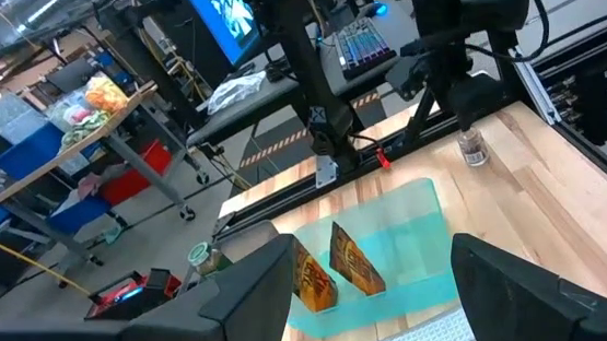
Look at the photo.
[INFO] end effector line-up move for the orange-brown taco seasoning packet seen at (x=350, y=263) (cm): 0 to the left / 21 down
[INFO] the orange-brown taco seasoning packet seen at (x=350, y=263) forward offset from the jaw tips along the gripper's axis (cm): 32
